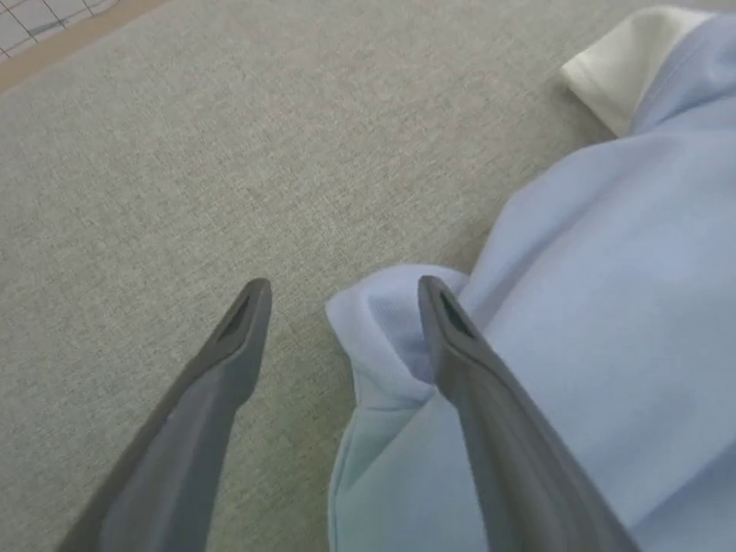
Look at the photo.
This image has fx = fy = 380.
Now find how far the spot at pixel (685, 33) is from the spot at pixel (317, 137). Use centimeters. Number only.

14.8

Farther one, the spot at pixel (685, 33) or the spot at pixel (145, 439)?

spot at pixel (685, 33)

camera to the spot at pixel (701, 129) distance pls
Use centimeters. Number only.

12.9

